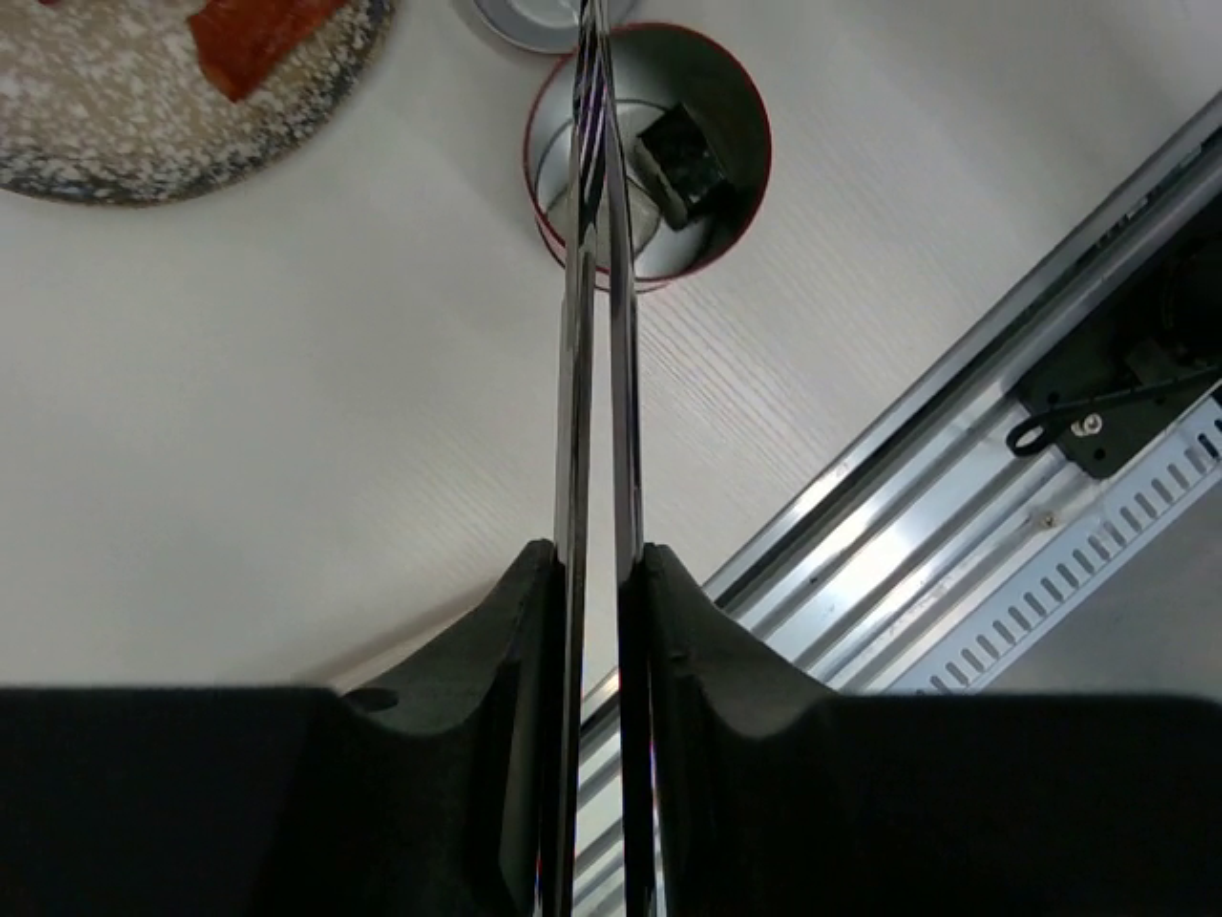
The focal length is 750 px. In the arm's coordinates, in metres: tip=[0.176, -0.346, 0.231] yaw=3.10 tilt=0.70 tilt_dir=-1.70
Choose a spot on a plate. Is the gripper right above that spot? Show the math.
Plate: at (111, 115)
Going straight down, the gripper lands at: (574, 428)
Error right in the picture ≈ -0.202 m
Error up in the picture ≈ 0.138 m
Picture right, in the arm's axes = (cos(yaw), sin(yaw)) = (cos(3.10), sin(3.10)) = (-0.999, 0.042)
Picture up, in the arm's axes = (-sin(yaw), cos(yaw)) = (-0.042, -0.999)
Move = error right × picture right + error up × picture up = -0.202 × (-0.999, 0.042) + 0.138 × (-0.042, -0.999) = (0.196, -0.146) m
New position = tip + move = (0.176, -0.346) + (0.196, -0.146) = (0.372, -0.492) m
Length of the move = √(0.196² + (-0.146)²) = 0.244 m
Lined up (within 0.02 m)? 0.244 ≥ 0.02, so no
